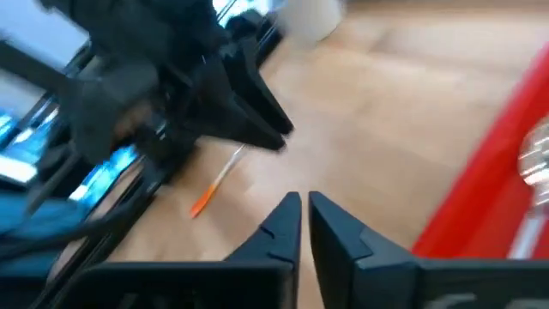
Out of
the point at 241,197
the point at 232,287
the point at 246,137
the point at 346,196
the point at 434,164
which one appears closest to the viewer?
the point at 232,287

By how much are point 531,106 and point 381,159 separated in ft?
0.363

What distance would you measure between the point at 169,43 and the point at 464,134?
0.231m

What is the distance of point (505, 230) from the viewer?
0.586ft

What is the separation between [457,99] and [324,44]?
214 millimetres

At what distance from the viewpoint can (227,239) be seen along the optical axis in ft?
1.062

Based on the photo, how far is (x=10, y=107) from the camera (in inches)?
90.92

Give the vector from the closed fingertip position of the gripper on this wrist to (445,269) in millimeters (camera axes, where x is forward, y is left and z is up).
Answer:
(-74, -11, 4)

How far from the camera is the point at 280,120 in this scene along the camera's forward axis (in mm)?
212

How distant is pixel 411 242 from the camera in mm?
209

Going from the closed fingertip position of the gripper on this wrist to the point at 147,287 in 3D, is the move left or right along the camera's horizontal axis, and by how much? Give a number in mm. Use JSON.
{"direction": "left", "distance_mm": 27}

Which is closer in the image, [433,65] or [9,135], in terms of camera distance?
[433,65]

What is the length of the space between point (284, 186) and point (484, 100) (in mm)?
200

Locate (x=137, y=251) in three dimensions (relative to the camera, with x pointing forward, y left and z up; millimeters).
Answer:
(422, 213, -147)

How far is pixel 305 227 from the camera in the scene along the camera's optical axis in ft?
0.326

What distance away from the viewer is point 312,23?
0.389m

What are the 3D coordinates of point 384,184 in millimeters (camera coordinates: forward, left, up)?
(244, -94, -26)

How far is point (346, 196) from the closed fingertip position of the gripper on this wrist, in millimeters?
162

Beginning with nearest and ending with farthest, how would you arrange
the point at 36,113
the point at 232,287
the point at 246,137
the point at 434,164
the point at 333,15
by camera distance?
the point at 232,287 → the point at 246,137 → the point at 434,164 → the point at 333,15 → the point at 36,113

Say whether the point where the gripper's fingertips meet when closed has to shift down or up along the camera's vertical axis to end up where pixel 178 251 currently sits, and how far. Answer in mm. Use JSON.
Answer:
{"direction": "down", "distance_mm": 108}

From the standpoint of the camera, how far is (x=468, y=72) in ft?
0.816

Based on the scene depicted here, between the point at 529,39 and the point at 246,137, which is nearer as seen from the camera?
the point at 246,137

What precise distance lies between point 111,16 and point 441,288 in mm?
202

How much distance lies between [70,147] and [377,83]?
0.740 m

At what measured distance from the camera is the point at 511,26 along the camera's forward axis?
24.6 cm

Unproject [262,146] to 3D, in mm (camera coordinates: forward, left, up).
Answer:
(198, 11, 7)

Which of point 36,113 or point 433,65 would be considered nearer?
point 433,65
